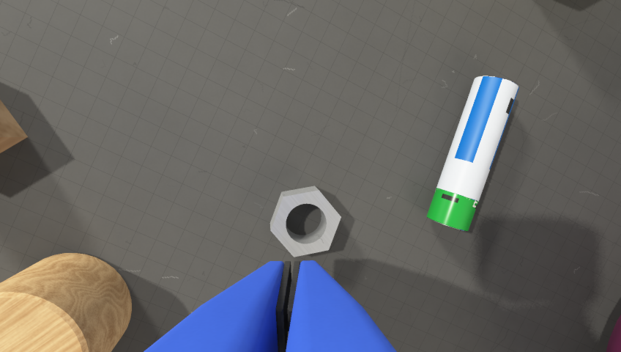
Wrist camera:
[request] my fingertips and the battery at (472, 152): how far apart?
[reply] 9.1 centimetres
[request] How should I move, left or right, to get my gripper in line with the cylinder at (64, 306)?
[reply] left
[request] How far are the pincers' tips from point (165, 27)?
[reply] 11.1 centimetres
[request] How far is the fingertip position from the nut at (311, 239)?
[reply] 3.7 centimetres
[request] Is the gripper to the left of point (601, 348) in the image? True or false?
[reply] true
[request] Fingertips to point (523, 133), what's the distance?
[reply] 13.1 centimetres
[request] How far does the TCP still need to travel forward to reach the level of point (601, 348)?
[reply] 5.9 centimetres
